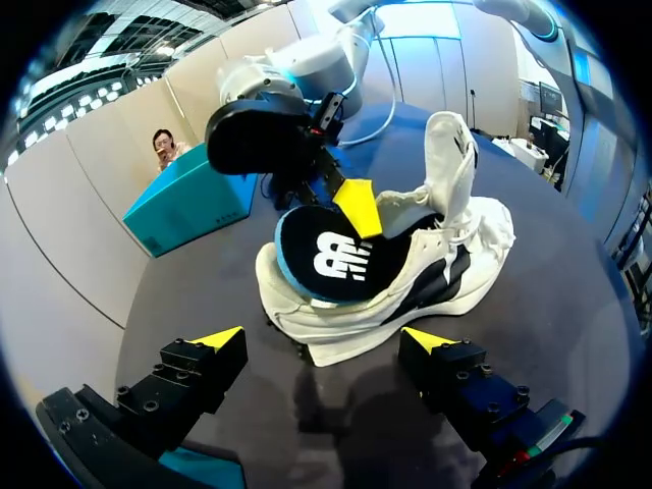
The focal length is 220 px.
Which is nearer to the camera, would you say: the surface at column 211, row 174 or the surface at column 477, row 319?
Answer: surface at column 477, row 319
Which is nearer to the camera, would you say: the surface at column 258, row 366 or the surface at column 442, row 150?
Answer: surface at column 442, row 150
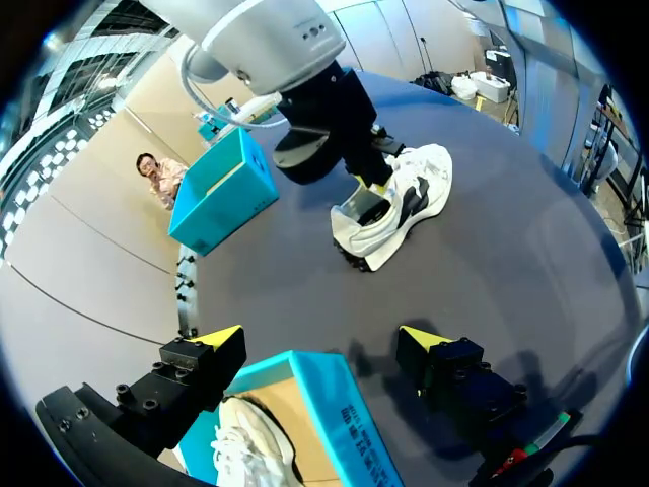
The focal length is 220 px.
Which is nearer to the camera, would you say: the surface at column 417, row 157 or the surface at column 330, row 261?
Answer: surface at column 417, row 157
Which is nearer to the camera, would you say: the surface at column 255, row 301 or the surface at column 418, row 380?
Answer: surface at column 418, row 380
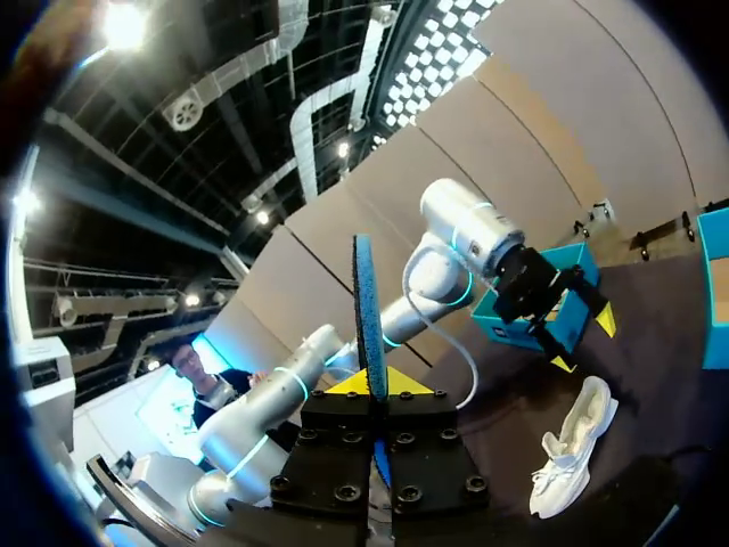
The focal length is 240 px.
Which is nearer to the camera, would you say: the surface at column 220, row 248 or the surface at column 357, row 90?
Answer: surface at column 357, row 90
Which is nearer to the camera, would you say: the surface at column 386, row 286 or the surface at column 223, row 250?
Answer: surface at column 386, row 286
